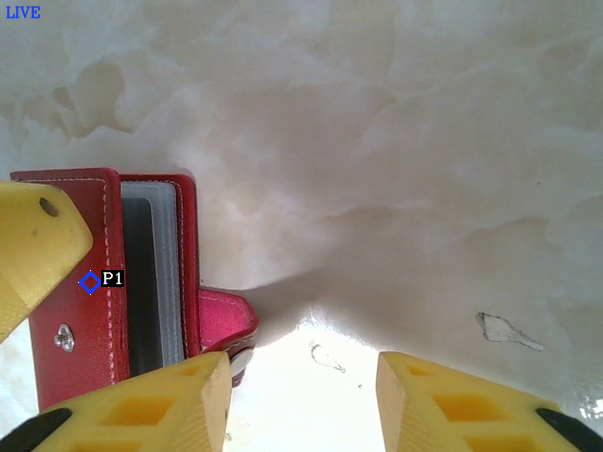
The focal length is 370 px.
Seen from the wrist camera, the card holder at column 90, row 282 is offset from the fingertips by 5.9 centimetres to the left.
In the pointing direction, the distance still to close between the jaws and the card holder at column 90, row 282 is 1.7 centimetres.
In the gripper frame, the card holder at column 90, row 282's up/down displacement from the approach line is 1.5 centimetres up.
